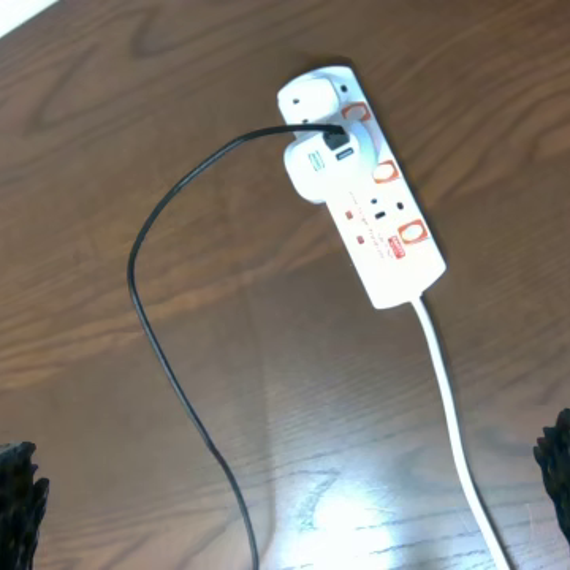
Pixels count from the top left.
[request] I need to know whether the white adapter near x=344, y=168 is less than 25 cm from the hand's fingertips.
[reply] No.
